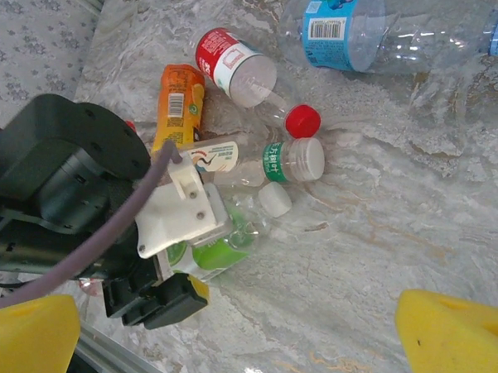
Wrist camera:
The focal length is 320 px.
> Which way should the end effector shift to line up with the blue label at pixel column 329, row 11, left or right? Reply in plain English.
Relative to my fingers, the blue label at pixel column 329, row 11 is on my right.
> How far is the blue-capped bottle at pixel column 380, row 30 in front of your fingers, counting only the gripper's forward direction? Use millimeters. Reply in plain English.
Along where the gripper points, the separation between its tips and the blue-capped bottle at pixel column 380, row 30 is 230 millimeters.
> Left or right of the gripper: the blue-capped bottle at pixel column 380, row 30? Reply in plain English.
To line up with the blue-capped bottle at pixel column 380, row 30, the gripper must shift right.
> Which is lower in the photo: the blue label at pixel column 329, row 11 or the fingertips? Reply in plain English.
The fingertips are lower in the photo.
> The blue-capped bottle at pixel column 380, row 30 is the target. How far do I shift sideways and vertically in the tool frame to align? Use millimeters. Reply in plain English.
The sideways and vertical offset from the gripper's axis to the blue-capped bottle at pixel column 380, row 30 is 123 millimeters to the right and 75 millimeters up.
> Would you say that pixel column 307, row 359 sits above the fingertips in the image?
No.
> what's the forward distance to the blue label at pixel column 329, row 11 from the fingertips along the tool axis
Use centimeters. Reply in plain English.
The approach-axis offset between the TCP and the blue label at pixel column 329, row 11 is 25.4 centimeters.
